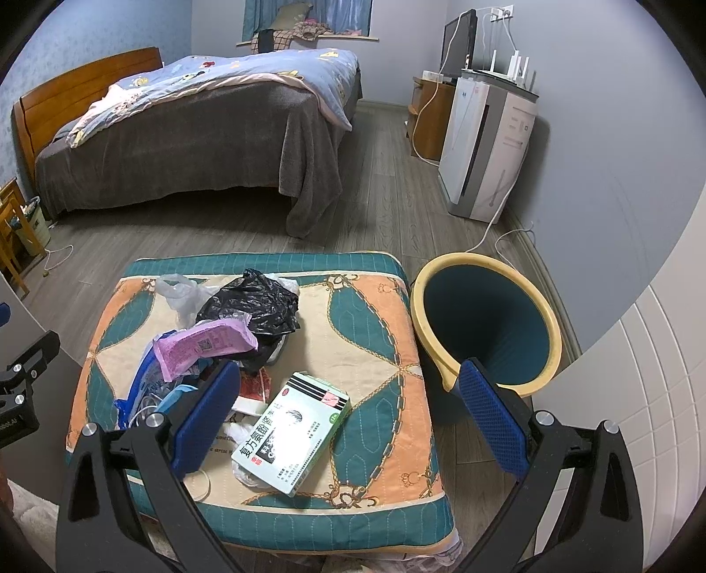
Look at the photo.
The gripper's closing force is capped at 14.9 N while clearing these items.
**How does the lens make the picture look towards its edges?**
Curved, with dark corners

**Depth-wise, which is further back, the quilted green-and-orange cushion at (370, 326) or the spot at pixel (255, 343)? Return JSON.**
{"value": "quilted green-and-orange cushion at (370, 326)"}

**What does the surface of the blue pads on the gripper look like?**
The blue pads have a fine, dotted grid texture.

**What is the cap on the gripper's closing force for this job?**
The closing force is capped at 14.9 N.

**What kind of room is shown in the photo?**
Bedroom

